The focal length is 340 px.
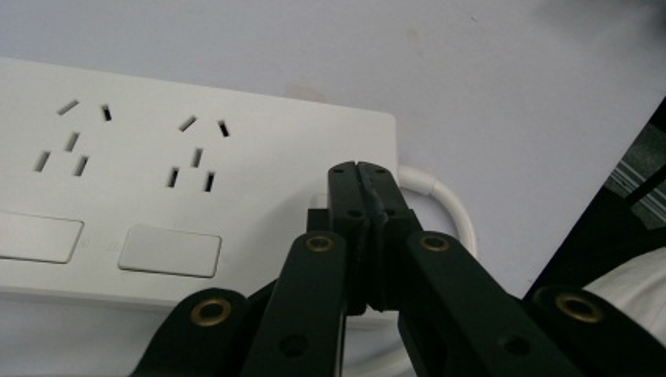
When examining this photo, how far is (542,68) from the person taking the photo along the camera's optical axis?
0.206 metres

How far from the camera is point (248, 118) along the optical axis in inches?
5.25

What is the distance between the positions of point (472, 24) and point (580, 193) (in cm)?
12.1

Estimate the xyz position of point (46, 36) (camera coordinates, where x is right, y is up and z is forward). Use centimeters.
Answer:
(-13.9, 7.4, 16.5)

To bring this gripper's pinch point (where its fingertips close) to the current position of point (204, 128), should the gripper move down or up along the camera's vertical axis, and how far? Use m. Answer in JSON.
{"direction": "up", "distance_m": 0.029}

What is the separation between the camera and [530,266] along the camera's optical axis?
0.491 feet

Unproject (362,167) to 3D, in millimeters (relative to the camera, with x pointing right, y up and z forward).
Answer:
(9, 6, 103)

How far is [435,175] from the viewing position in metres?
0.163

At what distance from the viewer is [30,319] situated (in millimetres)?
115

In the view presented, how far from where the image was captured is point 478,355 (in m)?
0.048

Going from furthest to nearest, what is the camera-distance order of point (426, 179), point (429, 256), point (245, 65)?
point (245, 65), point (426, 179), point (429, 256)

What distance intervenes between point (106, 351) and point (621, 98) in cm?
29.0

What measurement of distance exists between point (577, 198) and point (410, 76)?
105mm

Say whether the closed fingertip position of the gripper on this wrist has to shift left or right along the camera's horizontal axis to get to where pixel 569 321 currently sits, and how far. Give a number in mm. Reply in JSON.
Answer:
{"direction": "right", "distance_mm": 30}

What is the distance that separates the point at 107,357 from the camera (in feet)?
0.373

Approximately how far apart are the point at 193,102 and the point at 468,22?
7.00 inches

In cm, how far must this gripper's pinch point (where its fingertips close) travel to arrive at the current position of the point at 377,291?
3.5

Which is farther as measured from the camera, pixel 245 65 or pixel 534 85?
pixel 534 85

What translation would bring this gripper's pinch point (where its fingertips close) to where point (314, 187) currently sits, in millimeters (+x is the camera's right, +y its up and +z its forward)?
(-17, 7, 12)

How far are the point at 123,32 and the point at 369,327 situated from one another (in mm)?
184

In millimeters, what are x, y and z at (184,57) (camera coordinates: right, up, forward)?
(-74, 66, 172)

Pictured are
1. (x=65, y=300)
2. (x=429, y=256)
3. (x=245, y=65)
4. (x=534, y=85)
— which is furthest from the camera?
(x=534, y=85)

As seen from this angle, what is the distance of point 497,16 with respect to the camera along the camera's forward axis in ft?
0.728

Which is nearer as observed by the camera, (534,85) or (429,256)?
(429,256)

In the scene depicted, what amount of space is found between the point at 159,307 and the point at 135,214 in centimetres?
3.1

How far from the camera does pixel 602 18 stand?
238mm
